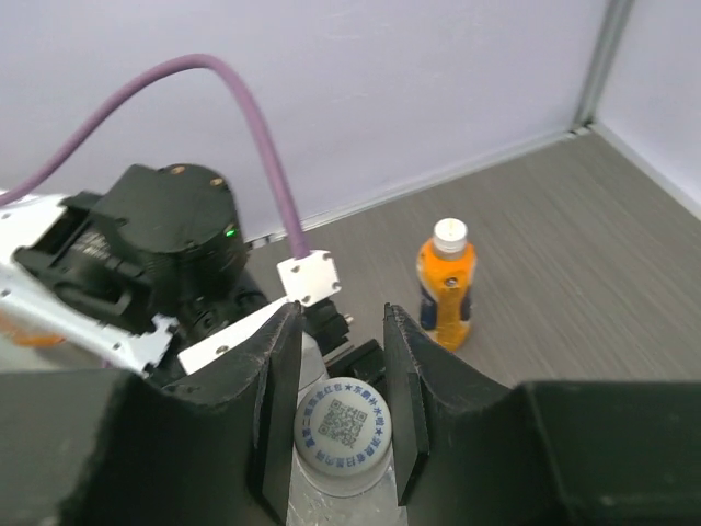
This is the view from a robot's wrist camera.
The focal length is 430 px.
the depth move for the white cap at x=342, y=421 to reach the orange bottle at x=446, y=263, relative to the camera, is farther
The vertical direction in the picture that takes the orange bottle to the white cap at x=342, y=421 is down.
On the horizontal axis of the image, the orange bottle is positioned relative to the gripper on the right.
